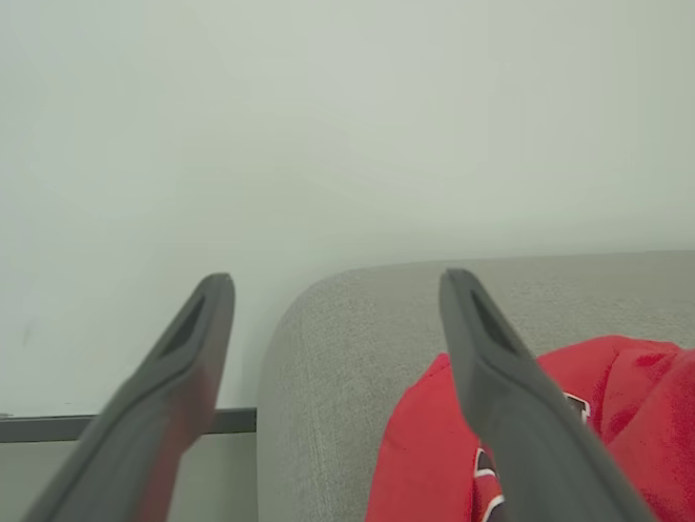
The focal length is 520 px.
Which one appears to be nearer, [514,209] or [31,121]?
[31,121]

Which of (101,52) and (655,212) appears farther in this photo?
(655,212)

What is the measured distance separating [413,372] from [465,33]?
0.307m

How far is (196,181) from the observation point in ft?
1.648

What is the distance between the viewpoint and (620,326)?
38.5 cm

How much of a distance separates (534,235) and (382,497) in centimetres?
43.5

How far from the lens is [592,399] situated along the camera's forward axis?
0.767ft

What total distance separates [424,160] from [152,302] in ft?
1.104

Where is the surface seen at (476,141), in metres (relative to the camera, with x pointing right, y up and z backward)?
(0.129, 0.118, -0.520)

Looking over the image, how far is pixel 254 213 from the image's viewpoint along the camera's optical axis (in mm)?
528

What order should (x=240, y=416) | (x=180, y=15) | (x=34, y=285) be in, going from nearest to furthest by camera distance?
(x=180, y=15) < (x=34, y=285) < (x=240, y=416)

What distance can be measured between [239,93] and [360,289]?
21.0 centimetres

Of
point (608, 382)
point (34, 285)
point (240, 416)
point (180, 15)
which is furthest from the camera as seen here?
point (240, 416)

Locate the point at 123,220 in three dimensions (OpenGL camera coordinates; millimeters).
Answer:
(-229, 42, -512)

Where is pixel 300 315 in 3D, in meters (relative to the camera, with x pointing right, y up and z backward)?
(-0.040, -0.047, -0.442)

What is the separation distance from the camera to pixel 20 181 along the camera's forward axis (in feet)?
1.561

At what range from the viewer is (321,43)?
452 millimetres

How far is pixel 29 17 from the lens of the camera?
40.5cm

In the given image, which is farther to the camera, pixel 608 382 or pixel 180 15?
pixel 180 15

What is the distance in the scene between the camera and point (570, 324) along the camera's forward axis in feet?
1.263

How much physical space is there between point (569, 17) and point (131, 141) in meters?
0.413

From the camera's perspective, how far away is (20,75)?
1.399 feet

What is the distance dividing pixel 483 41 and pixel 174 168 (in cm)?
31.0
